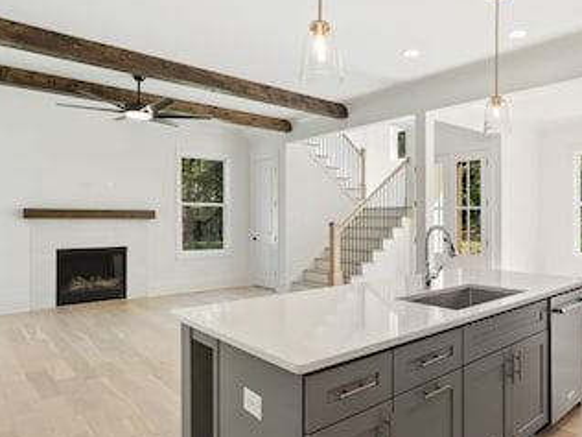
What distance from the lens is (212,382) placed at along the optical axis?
6.67ft

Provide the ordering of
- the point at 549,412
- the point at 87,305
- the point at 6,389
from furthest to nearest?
the point at 87,305
the point at 6,389
the point at 549,412

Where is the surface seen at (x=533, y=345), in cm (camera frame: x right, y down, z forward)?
(134, 71, 225)

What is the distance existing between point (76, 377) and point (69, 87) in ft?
11.7

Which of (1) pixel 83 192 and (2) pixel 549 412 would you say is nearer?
(2) pixel 549 412

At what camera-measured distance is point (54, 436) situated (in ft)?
10.3

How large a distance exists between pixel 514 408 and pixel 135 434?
2.28 metres

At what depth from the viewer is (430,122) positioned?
5466 mm

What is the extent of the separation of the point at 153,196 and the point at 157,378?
4.79 metres

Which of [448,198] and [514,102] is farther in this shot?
[448,198]

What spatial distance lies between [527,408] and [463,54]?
11.8 feet

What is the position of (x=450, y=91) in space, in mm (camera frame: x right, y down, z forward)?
(1896, -1484, 5094)

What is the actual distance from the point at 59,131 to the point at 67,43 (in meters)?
3.09

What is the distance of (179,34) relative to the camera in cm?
467

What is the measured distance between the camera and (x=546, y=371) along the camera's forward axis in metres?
2.37

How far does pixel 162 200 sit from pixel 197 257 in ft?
3.76

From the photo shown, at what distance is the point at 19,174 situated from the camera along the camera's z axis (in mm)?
7465

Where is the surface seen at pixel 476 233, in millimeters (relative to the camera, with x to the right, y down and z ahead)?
(2806, 226, 6371)

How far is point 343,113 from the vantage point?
22.1ft

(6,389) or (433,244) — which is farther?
(433,244)

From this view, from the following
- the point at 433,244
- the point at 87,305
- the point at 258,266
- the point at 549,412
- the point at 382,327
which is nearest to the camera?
the point at 382,327

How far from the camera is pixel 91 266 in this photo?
7934 millimetres

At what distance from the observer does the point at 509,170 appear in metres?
6.18
